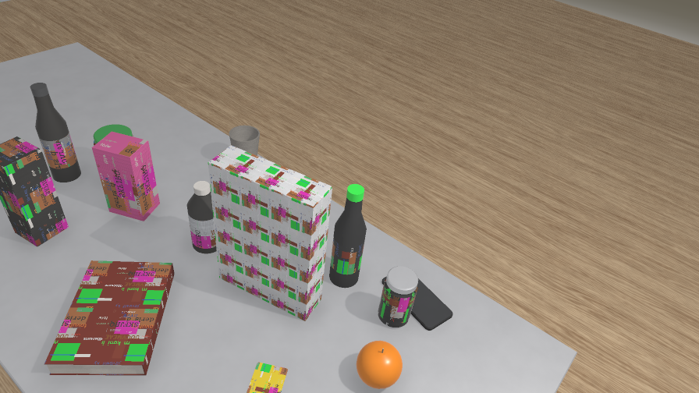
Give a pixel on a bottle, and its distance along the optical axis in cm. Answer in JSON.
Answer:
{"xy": [349, 240], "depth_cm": 92.9}

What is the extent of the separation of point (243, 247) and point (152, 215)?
12.84 inches

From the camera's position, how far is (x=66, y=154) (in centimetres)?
113.5

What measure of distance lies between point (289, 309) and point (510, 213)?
155.6 cm

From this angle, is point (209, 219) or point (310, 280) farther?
point (209, 219)

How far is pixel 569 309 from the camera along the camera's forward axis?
1.862m

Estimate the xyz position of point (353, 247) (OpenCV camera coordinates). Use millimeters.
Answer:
(7, 95, 942)

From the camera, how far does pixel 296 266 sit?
2.830 ft

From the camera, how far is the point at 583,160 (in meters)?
2.649

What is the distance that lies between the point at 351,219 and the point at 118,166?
0.486 m

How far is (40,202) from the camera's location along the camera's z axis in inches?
38.63

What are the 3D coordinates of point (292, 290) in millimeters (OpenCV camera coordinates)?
(-101, 168, 907)

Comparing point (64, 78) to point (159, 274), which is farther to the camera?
point (64, 78)

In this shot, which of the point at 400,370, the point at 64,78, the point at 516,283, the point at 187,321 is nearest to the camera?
the point at 400,370

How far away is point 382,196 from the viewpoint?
2.255 metres

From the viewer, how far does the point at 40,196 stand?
977mm

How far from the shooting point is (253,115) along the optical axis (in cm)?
266.9

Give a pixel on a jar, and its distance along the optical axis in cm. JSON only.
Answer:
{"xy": [398, 296], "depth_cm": 89.1}

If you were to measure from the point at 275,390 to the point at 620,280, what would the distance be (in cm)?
167.0
